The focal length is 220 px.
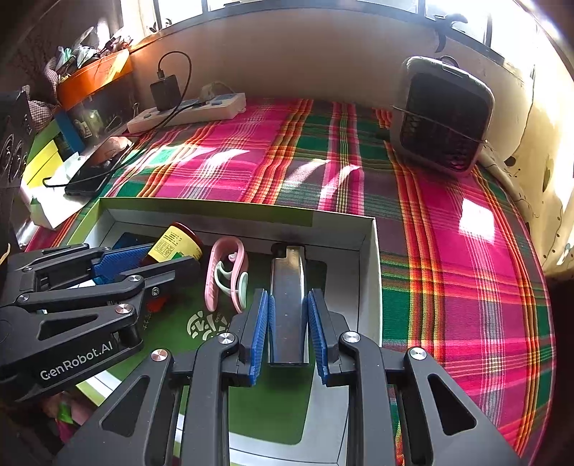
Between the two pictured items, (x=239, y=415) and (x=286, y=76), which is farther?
(x=286, y=76)

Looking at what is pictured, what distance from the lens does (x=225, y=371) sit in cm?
6.6

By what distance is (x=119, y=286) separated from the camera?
0.076 metres

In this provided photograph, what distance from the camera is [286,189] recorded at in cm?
19.6

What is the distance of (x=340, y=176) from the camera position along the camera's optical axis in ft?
0.669

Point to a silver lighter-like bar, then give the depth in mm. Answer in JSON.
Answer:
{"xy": [288, 276], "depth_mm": 130}

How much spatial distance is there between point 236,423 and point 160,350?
2.64 inches

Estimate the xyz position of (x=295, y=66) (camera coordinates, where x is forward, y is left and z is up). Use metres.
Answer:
(0.319, -0.019, 0.326)

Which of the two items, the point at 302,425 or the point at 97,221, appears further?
the point at 97,221

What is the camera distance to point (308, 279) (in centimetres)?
14.1

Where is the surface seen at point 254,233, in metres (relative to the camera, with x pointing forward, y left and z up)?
(0.153, 0.021, 0.005)

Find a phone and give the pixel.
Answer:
(96, 168)

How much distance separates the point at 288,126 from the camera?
282 mm

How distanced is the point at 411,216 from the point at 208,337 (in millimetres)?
188

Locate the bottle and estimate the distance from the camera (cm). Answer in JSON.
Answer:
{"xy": [176, 244], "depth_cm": 12.5}

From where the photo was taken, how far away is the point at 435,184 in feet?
0.663

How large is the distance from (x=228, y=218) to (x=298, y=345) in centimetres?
9.3

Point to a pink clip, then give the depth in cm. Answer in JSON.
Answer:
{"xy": [225, 272], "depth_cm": 13.1}

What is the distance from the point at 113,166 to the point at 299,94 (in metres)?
0.356

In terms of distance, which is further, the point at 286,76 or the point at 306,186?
the point at 286,76

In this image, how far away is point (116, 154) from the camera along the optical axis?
0.262 m
